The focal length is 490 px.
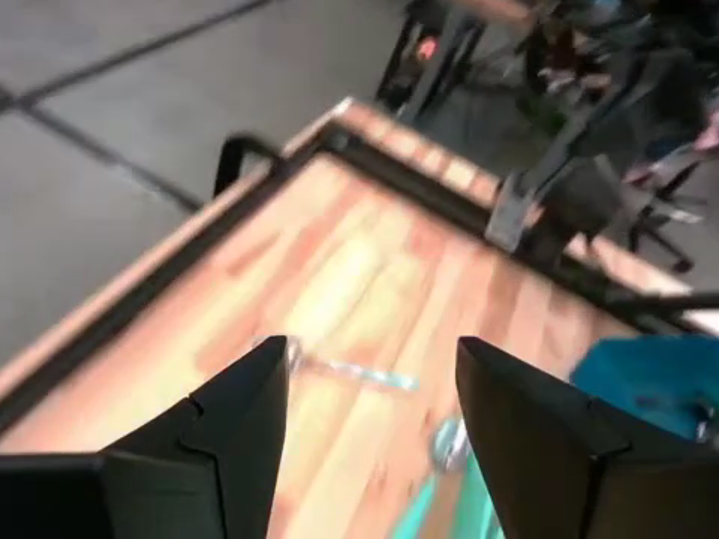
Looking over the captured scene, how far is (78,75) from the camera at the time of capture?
201.1 cm

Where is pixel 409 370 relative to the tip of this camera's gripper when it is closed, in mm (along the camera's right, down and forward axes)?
(51, 90, 424)

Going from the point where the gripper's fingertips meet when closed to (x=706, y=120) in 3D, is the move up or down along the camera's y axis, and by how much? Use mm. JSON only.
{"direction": "up", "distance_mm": 122}

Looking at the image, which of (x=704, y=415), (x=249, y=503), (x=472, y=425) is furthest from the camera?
(x=704, y=415)

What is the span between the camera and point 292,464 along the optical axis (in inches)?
16.56

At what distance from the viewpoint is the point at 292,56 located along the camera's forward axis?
275.2cm

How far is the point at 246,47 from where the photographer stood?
2.651 meters

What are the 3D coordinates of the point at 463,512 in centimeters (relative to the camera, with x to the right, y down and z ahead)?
(9.4, 22.1, 44.4)

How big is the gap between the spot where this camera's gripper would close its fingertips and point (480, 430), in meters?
0.028

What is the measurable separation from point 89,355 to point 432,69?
1.804 metres

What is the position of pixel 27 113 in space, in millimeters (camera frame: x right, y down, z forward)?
(-1263, -596, 1758)

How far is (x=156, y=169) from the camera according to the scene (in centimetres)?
180.1

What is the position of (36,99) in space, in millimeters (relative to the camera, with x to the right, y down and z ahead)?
(-1273, -671, 1823)

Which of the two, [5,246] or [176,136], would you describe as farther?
[176,136]

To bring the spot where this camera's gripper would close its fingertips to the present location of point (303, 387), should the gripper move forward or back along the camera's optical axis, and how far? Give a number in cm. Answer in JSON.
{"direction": "forward", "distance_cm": 36.5}

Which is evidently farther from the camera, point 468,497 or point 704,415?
point 704,415

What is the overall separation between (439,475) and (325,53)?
2890mm

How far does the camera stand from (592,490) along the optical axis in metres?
0.062

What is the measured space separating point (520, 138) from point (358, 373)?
253.5cm

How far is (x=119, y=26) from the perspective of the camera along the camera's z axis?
235.7 centimetres

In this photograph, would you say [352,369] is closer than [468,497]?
No

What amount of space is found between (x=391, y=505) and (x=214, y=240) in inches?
13.15

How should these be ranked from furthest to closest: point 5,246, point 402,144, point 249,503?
point 5,246 > point 402,144 > point 249,503

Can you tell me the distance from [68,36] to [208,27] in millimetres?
758

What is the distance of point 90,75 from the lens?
2.037m

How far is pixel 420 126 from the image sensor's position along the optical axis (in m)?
2.424

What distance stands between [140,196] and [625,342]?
62.42 inches
